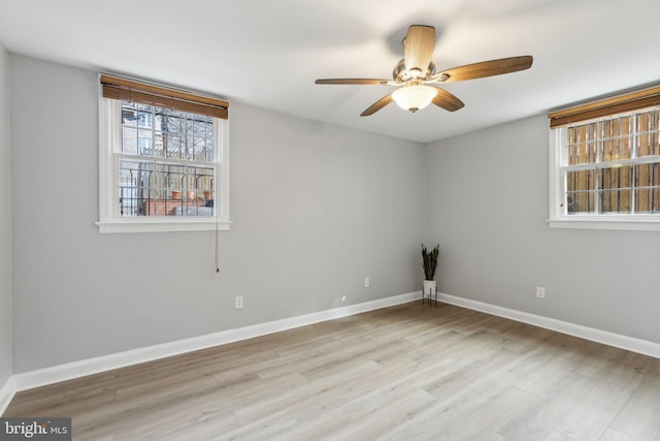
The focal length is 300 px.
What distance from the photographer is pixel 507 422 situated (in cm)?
181

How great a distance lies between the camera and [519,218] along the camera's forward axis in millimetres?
3566

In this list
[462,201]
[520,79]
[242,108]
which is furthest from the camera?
[462,201]

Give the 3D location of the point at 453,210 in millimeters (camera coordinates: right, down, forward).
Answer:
(1737, -145, 4277)

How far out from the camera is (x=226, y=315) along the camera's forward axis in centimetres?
298

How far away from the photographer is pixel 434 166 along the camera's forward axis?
4520 millimetres

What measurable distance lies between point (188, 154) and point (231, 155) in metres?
0.39

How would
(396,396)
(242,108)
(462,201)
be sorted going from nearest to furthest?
1. (396,396)
2. (242,108)
3. (462,201)

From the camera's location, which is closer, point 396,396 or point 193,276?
point 396,396

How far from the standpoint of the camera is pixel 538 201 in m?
3.38

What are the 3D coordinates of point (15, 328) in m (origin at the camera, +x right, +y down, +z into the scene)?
(-2.21, 0.76, 2.14)

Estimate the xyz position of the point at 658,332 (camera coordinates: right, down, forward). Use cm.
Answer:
(284, 96, 262)

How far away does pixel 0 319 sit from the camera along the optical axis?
1.96 meters

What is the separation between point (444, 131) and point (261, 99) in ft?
7.97

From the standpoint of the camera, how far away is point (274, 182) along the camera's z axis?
10.7 ft

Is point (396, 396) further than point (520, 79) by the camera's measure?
No

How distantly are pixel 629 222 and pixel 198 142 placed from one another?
4053 mm

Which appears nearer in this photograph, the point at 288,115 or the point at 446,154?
the point at 288,115

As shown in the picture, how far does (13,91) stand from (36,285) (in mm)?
1373

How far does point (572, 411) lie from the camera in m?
1.92

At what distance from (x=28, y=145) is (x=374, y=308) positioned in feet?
12.3

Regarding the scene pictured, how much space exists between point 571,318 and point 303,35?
12.0 feet

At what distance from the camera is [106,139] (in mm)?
2414
